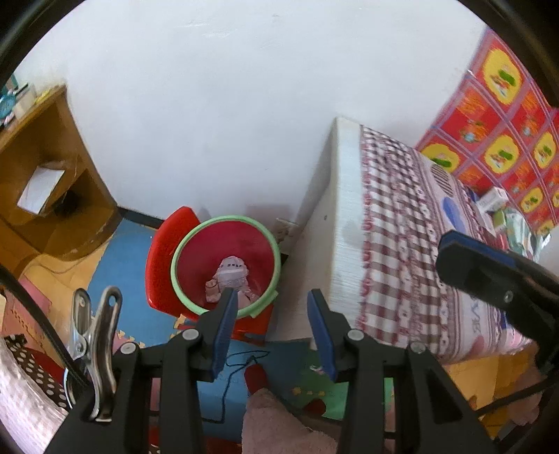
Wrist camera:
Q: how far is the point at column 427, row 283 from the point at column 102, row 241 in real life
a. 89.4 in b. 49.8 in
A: b. 49.8 in
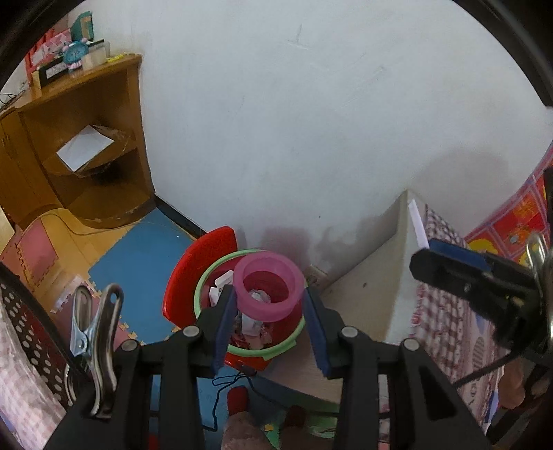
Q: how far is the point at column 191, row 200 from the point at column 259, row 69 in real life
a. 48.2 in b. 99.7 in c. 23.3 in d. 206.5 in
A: c. 23.3 in
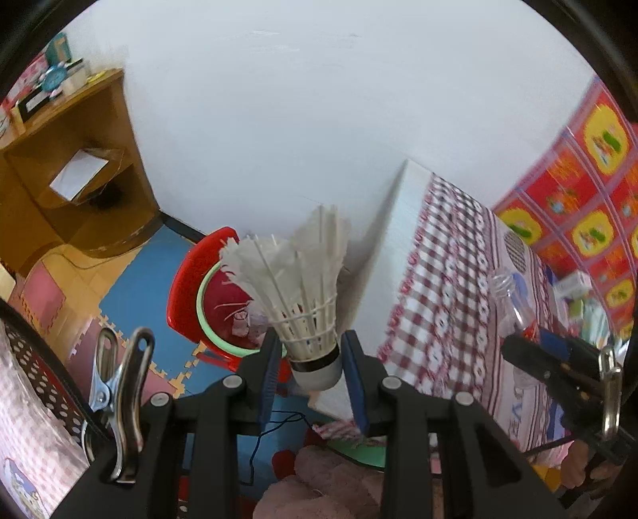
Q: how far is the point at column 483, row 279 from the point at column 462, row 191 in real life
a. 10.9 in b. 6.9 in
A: b. 6.9 in
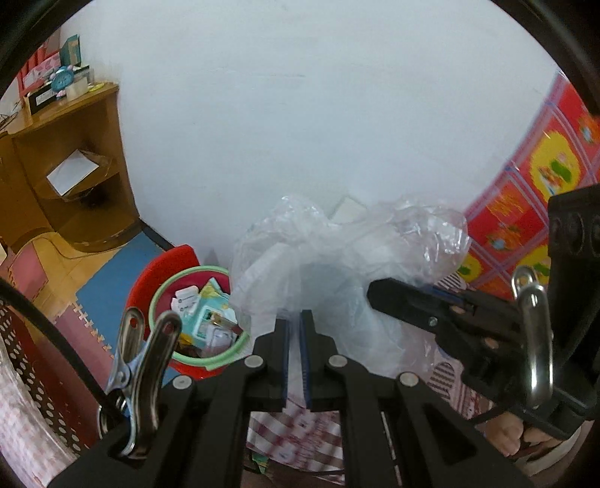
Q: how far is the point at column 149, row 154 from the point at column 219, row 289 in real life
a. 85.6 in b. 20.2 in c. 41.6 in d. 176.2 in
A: b. 20.2 in
